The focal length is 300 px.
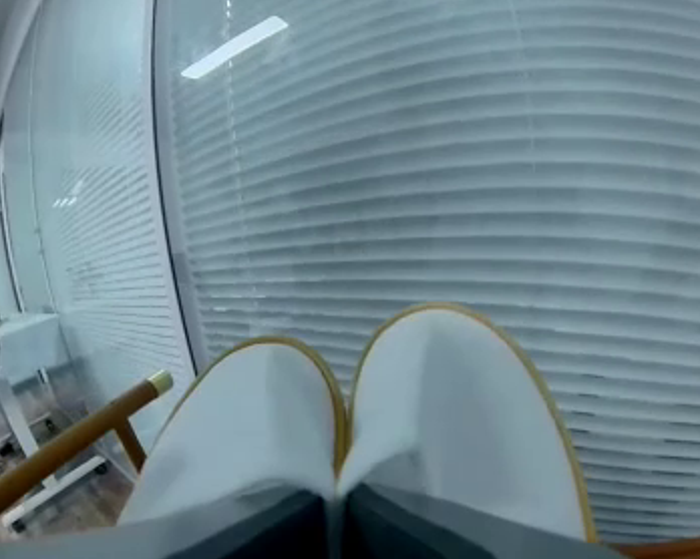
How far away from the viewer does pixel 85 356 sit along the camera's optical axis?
2.968ft

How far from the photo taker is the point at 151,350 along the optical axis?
0.617 metres

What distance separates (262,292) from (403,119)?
27.9 cm

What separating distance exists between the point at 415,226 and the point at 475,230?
0.059 m

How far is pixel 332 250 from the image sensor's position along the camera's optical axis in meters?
0.358

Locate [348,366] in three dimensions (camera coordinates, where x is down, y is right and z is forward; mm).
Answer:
(110, -1, 373)

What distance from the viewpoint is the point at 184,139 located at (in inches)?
17.64

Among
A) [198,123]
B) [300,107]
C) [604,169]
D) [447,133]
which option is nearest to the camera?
[604,169]

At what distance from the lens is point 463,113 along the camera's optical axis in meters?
0.272

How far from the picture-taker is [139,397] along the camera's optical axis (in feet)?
0.953

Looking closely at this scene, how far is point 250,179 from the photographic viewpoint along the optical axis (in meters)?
0.398

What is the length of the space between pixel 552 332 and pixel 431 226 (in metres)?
0.157

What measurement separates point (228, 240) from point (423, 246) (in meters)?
0.283

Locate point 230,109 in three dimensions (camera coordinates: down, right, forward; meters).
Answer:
(-0.243, -0.163, 0.397)

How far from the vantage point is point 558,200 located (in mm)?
245

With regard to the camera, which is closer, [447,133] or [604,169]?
[604,169]

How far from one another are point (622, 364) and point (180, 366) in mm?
710

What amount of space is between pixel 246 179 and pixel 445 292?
295 mm

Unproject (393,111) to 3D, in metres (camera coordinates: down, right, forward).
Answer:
(-0.173, 0.044, 0.302)

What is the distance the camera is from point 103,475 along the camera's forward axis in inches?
39.65

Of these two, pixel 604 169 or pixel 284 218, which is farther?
pixel 284 218

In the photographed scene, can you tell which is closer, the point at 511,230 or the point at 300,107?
the point at 511,230

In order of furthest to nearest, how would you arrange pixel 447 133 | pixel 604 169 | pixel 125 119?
1. pixel 125 119
2. pixel 447 133
3. pixel 604 169
